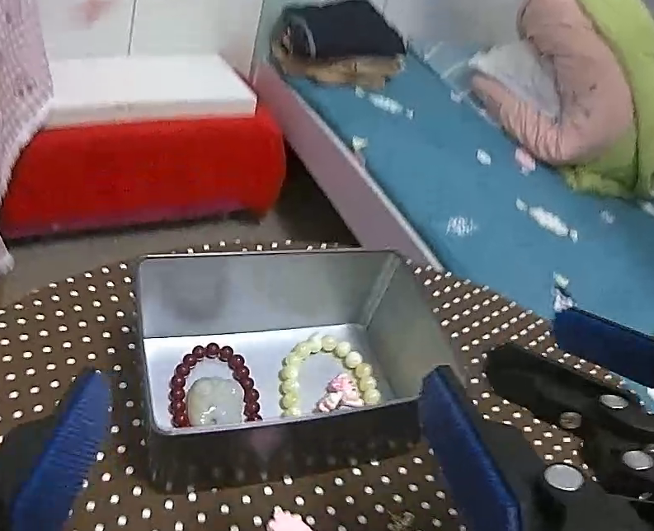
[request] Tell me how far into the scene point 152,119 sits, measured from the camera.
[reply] The camera is 1114 millimeters from point 152,119.
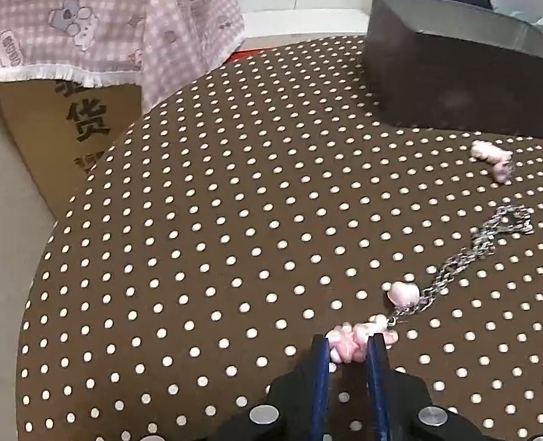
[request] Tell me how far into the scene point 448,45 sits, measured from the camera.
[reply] The camera is 174 millimeters from point 448,45.
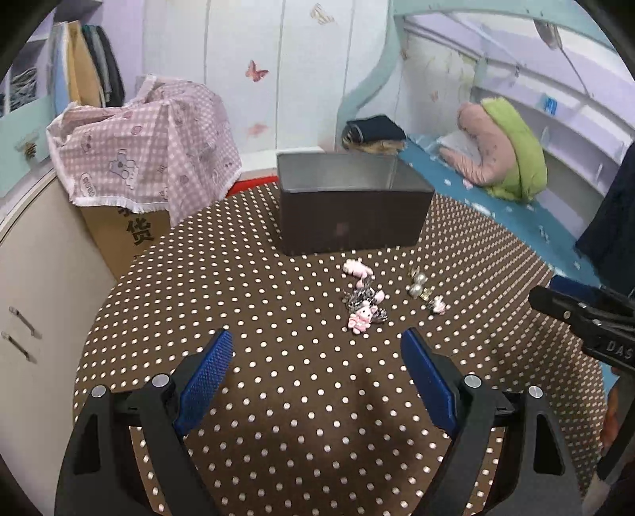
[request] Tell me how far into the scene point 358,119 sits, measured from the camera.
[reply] The camera is 1264 millimeters from point 358,119.
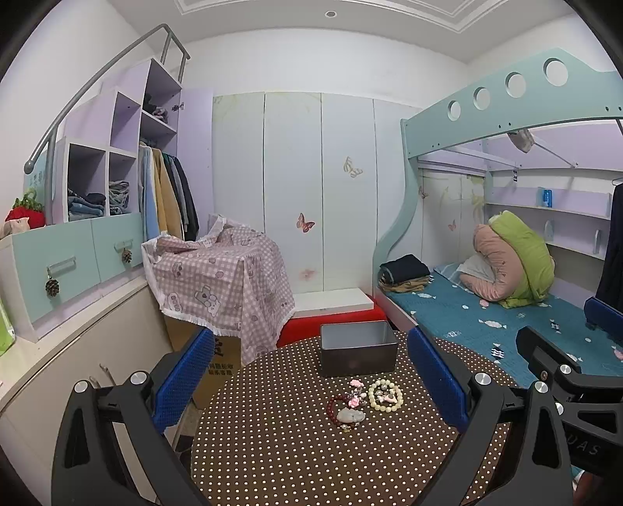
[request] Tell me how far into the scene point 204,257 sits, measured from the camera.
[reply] The camera is 925 millimeters from point 204,257.
